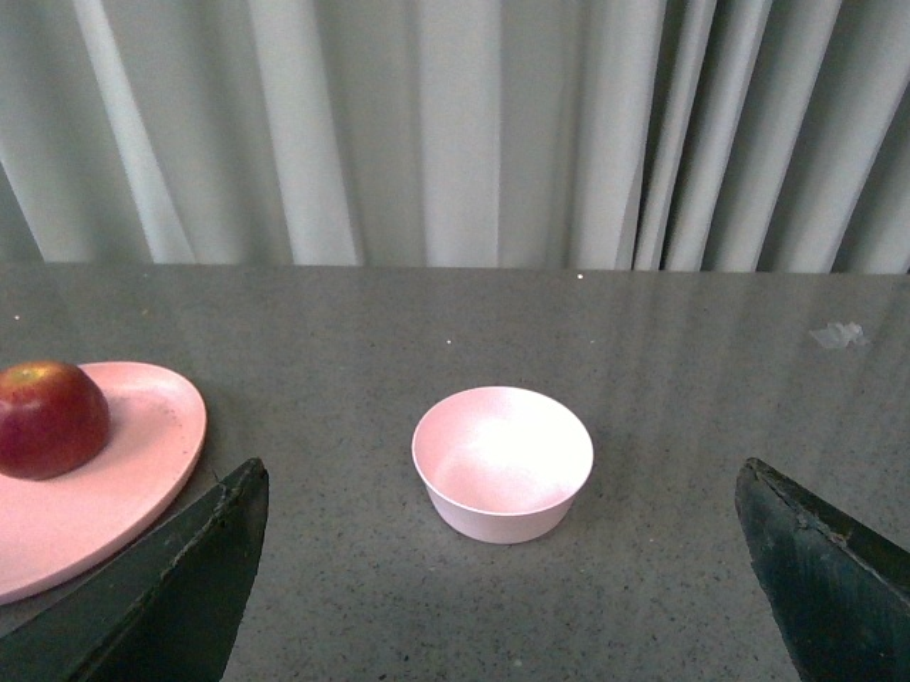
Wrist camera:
1. Which word, right or left, makes 'the apple is not to the ___ of the gripper' true from the camera's view?
right
2. Are both of these false from the camera's view: 'the apple is left of the gripper' and 'the gripper is right of the apple'?
no
